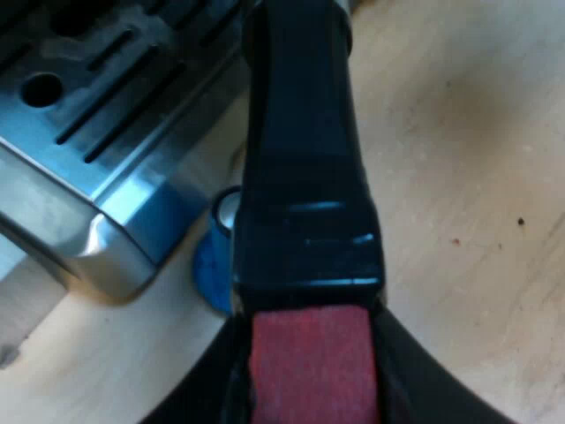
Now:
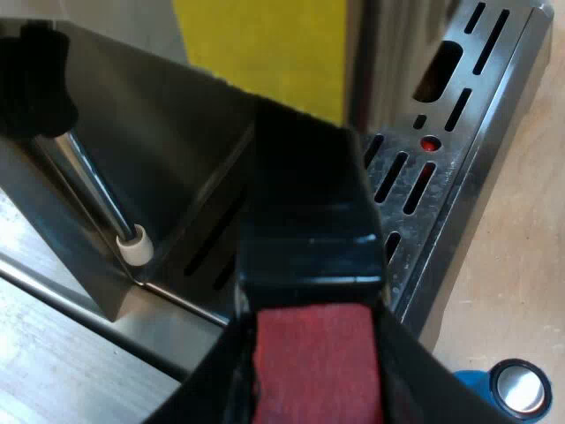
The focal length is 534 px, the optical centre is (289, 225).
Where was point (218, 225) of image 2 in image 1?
[1, 30]
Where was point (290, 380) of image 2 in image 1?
moved
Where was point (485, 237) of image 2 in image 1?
hidden
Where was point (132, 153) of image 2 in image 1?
out of view
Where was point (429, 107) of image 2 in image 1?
out of view
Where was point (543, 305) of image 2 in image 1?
hidden
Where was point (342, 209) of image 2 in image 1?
moved
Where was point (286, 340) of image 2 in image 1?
moved
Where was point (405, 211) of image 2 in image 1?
[204, 43]
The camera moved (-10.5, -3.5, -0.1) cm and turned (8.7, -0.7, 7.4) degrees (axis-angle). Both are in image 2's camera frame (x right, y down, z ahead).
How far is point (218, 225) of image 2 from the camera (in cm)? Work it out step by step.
Same point in image 1: (1, 30)
Lens distortion: small
Without the rotation = (1, 30) rotated by (-8.7, 0.7, -7.4) degrees = (3, 154)
Parallax in x = 3 - 218 = -215 px
Pixels from centre = 3 - 289 = -286 px
Depth = (focal length × move right - pixels from centre × move ahead) / parallax = (534 × (-10.5) - (-286) × (-0.1)) / (-215) = (-5607 - 28.6) / (-215) = -5635.6 / (-215) = 26.2 cm
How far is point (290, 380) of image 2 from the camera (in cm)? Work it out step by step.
Same point in image 1: it moved, so can't triangulate
Depth ≈ 8.3 cm
